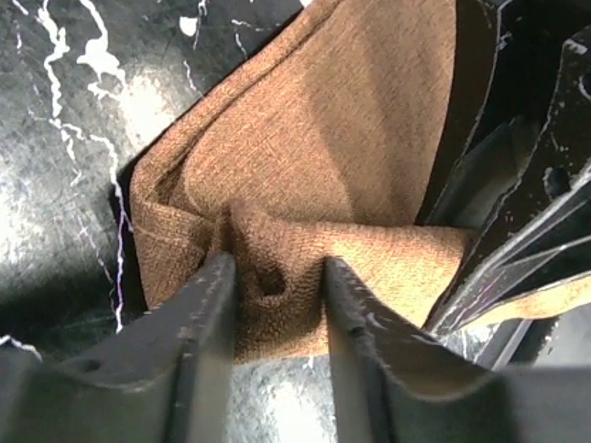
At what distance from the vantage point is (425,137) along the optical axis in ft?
0.784

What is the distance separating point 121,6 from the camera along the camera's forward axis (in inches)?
5.74

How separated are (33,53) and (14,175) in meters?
0.030

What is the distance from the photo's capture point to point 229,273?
13.1 centimetres

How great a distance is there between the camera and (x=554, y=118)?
152 millimetres

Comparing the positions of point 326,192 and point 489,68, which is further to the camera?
point 326,192

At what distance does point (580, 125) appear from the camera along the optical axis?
5.73 inches

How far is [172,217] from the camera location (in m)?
0.143

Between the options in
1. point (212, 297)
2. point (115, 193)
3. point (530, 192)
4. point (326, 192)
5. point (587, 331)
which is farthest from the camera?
point (587, 331)

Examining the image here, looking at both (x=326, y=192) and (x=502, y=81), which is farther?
(x=326, y=192)

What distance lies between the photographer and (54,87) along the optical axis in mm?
134

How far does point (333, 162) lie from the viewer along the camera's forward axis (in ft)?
0.656

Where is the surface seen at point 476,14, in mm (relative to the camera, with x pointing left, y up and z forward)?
(-55, 63, 166)

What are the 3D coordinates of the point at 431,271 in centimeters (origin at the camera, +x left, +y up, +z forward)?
(-4.5, -1.7, 18.4)

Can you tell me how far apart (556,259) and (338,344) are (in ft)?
0.418

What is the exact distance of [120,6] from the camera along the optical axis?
5.72 inches

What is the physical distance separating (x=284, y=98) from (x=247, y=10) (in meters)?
0.031

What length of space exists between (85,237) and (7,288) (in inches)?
0.85

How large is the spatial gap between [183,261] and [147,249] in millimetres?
10

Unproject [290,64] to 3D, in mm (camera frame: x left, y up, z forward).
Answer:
(2, 53, 184)

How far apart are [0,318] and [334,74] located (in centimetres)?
13.3

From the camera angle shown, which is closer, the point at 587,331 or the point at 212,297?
the point at 212,297

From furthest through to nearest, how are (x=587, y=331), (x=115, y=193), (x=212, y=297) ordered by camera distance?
(x=587, y=331) → (x=115, y=193) → (x=212, y=297)
